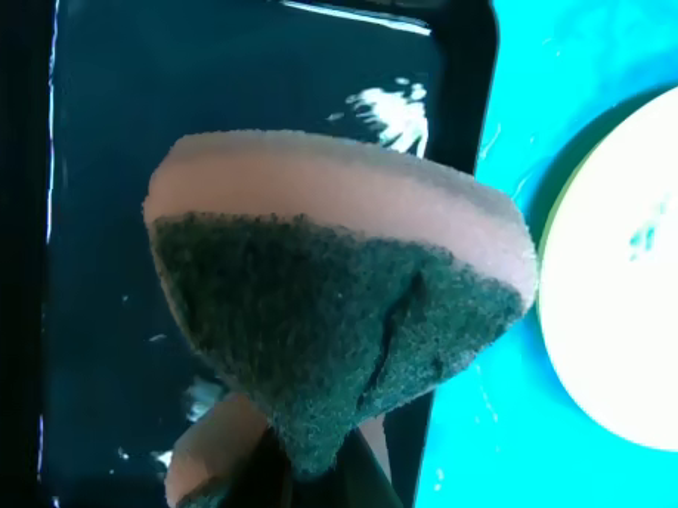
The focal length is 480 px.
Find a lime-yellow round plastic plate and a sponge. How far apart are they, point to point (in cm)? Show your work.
Lime-yellow round plastic plate: at (661, 288), depth ≈ 25.1 cm
Sponge: at (346, 257), depth ≈ 5.8 cm
Offset in the image plane ≈ 18.1 cm
Depth offset = 25.1 - 5.8 = 19.3 cm
Total distance = sqrt(offset in the image plane^2 + depth offset^2) = sqrt(18.1^2 + 19.3^2) = 26.5 cm
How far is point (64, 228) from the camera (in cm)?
21.8
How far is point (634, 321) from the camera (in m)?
0.254
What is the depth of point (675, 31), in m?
0.228
